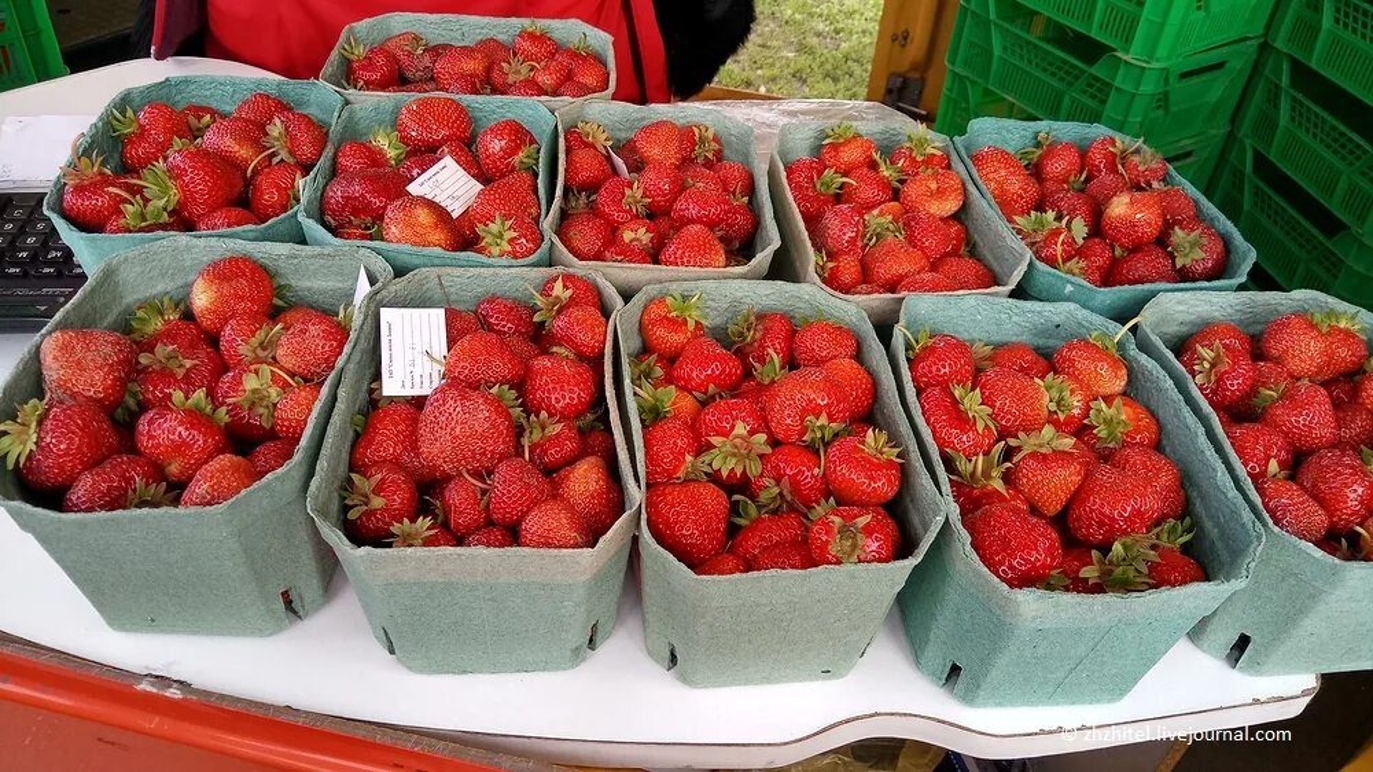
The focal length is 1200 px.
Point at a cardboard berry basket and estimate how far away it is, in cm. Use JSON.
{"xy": [1048, 621], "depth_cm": 47.8}
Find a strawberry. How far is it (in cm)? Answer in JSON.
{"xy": [117, 486], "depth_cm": 49.4}
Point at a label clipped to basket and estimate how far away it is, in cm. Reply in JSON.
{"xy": [412, 350], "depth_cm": 56.3}
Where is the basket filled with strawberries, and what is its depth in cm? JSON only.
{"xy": [1059, 503], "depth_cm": 53.5}
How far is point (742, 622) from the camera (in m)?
0.489
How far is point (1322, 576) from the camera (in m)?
0.500
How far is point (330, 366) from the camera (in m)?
0.554
